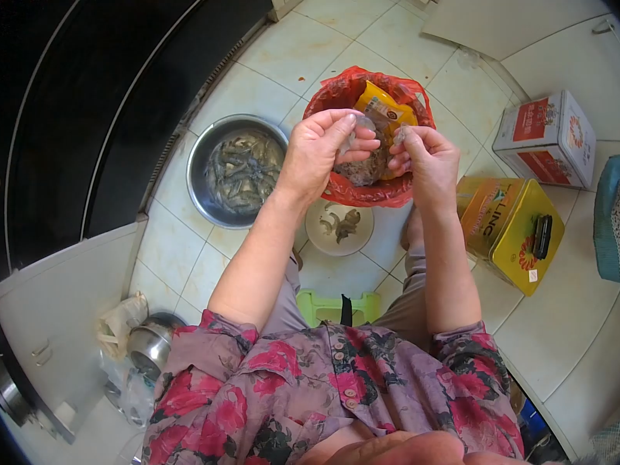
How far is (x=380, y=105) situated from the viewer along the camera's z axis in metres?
0.437

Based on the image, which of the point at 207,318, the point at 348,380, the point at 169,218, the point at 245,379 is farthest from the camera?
the point at 169,218

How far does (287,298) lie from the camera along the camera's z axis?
42.1cm

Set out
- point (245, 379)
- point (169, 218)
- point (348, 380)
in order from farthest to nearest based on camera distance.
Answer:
point (169, 218), point (348, 380), point (245, 379)

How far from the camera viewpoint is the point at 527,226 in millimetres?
397

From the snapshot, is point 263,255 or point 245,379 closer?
point 245,379

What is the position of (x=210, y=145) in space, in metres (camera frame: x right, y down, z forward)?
(-0.323, -0.281, 0.689)

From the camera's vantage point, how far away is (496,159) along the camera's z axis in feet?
2.197

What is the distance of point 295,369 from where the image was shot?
25.9 centimetres

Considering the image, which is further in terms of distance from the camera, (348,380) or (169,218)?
(169,218)

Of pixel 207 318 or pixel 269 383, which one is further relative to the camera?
pixel 207 318

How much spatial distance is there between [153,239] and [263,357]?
83.5 cm

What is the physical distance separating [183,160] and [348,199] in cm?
64.0

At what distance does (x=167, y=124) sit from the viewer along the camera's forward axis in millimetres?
594

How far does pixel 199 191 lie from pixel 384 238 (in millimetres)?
628

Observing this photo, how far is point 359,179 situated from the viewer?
58.3cm

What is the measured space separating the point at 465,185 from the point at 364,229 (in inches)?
14.71

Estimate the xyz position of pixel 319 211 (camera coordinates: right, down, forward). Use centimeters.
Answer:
(2.9, -6.7, 75.3)

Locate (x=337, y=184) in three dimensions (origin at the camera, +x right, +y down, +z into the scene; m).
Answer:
(0.053, -0.094, 0.456)

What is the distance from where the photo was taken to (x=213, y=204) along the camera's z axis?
72.7cm

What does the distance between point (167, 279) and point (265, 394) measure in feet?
2.800

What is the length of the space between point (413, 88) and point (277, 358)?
630mm

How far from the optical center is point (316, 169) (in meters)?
0.248
